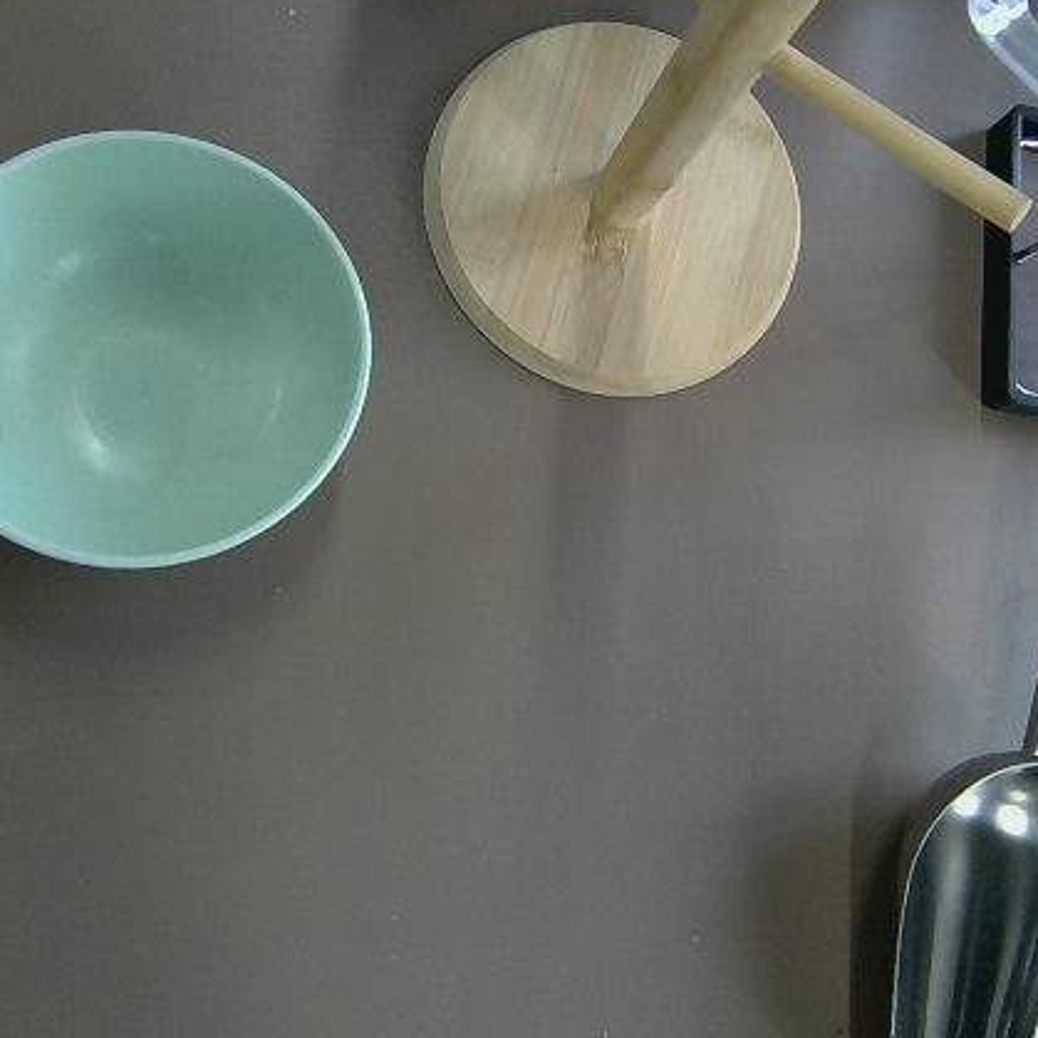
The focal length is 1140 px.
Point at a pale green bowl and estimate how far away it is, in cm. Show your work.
Position in the image: (127, 343)
Opposite edges: (131, 132), (131, 568)
Size in pixels = 568 - 132 = 436 px
Actual size: about 13.3 cm
Depth = focal length * actual size / size in pixels = 1140 * 13.3 / 436 = 34.8 cm
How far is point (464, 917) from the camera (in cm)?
38.7
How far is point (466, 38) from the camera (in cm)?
44.8
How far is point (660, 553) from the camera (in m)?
0.428
